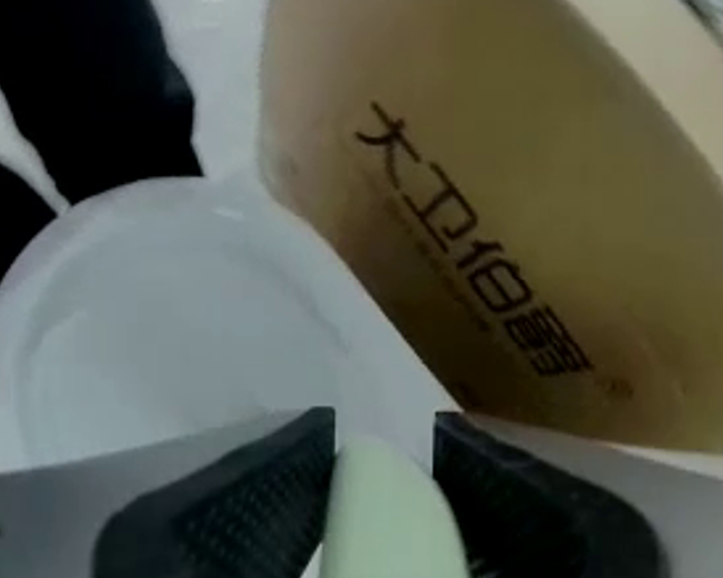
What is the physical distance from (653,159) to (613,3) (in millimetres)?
108

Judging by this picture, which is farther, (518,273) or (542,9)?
(518,273)

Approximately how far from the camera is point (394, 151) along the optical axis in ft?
1.27

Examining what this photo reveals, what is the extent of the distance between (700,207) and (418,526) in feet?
0.72

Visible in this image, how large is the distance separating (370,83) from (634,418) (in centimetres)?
41.0

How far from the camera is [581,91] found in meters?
0.20

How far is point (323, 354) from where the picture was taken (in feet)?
1.38

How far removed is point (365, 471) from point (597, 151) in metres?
0.22

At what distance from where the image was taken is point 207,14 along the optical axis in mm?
942

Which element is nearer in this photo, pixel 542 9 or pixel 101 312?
pixel 542 9

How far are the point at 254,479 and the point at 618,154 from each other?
0.802 ft

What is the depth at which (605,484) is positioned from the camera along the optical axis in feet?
0.22

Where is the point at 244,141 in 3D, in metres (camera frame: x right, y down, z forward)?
(-0.287, -0.349, 0.900)

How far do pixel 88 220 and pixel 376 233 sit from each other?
0.33 metres

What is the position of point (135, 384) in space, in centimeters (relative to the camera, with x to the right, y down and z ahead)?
(-22.9, 10.1, 38.3)

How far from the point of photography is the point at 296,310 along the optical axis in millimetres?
418

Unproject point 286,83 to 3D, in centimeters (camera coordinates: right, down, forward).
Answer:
(-10.7, -28.0, 49.9)

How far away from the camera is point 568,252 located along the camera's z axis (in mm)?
285

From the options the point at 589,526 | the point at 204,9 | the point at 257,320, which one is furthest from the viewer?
the point at 204,9

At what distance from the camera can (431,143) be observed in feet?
1.11

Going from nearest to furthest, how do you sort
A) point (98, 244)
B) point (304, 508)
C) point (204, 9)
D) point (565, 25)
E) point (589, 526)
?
point (589, 526) → point (304, 508) → point (565, 25) → point (98, 244) → point (204, 9)

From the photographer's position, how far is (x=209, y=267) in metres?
0.41

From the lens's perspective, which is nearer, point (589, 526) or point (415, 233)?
point (589, 526)
